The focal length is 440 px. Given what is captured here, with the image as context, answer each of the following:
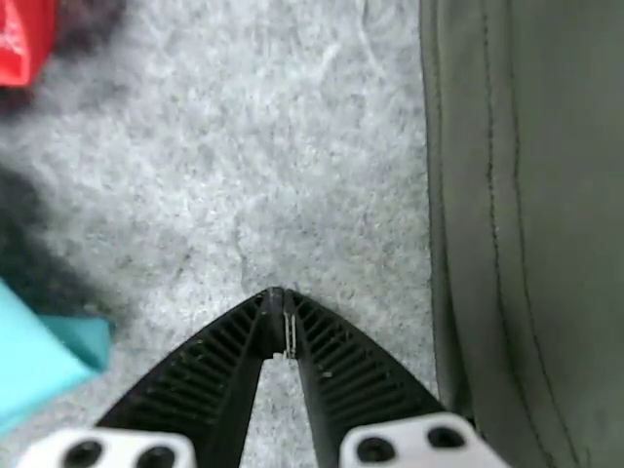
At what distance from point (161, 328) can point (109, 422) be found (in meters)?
0.06

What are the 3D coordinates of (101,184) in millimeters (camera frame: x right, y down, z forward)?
(-59, -13, 132)

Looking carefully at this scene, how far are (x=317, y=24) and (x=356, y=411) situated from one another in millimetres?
99

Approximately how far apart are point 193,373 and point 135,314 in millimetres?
57

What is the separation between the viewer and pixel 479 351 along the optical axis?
141 millimetres

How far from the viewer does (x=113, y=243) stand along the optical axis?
136mm

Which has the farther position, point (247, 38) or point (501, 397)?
point (501, 397)

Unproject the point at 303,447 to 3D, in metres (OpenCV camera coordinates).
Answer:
(0.001, 0.075, 0.153)

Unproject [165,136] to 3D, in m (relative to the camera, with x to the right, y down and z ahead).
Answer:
(-0.039, -0.027, 0.129)

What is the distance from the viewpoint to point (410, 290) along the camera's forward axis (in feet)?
0.46

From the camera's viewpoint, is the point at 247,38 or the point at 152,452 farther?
the point at 247,38

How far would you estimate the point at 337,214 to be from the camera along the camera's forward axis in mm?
136

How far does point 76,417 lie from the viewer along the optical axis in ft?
0.49

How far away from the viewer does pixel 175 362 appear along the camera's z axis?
96 millimetres

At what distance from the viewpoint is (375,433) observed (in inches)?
2.93

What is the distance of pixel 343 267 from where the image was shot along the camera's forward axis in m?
0.14

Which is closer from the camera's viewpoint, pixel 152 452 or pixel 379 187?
pixel 152 452

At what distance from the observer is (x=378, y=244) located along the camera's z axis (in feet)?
0.45

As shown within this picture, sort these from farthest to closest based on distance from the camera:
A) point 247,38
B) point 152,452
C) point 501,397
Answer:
point 501,397 → point 247,38 → point 152,452

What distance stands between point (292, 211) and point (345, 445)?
0.246 feet

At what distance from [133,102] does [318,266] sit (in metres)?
0.07

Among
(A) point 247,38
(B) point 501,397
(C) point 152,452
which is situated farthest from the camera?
(B) point 501,397

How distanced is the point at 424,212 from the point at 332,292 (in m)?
0.04
